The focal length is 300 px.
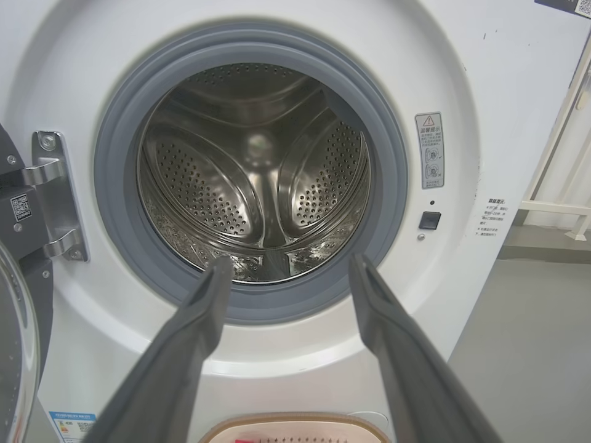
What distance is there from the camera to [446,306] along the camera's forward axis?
0.412 metres

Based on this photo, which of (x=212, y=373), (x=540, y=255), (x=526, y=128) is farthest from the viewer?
(x=540, y=255)

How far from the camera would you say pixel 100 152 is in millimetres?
295

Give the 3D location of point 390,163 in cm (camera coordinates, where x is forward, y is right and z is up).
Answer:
(33.2, 10.5, 6.4)

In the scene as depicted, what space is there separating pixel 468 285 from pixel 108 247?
45.5 cm

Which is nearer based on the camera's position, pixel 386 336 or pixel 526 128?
pixel 386 336

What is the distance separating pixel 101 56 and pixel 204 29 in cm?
9.8

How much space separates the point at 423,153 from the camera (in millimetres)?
333

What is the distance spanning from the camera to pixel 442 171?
346 millimetres

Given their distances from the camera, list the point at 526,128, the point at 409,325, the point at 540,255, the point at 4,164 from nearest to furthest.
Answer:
the point at 409,325 < the point at 4,164 < the point at 526,128 < the point at 540,255

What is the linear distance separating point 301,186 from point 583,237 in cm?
153.7

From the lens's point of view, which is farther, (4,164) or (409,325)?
(4,164)

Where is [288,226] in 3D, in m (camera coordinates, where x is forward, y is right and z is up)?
(0.724, -0.017, -0.011)

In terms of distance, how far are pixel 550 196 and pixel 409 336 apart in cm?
175.5

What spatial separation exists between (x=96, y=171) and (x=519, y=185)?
46.5 cm

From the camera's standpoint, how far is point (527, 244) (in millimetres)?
1323

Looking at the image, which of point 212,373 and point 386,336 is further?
point 212,373

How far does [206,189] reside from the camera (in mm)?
679

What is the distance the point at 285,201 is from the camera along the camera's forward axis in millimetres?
698

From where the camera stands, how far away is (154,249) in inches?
15.05

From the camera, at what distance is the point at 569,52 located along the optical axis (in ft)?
0.924

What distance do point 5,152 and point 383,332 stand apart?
0.316 meters

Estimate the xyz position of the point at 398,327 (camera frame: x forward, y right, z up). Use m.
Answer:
(0.070, 0.024, -0.024)
